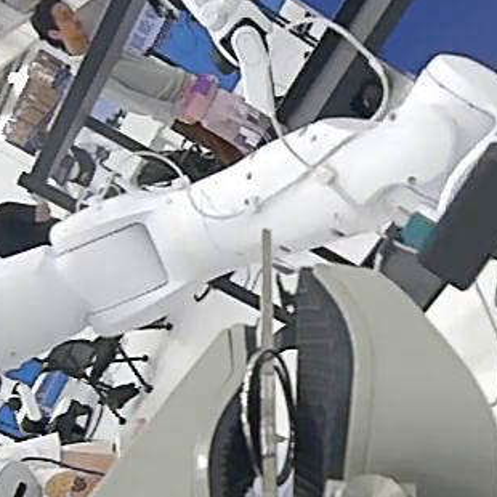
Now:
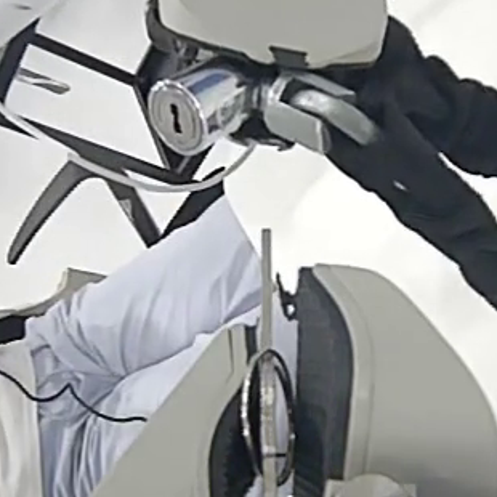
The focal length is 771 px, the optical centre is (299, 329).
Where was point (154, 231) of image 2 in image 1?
hidden
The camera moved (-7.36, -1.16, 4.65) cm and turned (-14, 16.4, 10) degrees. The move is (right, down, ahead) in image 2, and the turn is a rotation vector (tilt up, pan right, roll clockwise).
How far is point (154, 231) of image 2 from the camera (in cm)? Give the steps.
Match in image 1: hidden, so can't triangulate
Estimated depth ≈ 118.6 cm
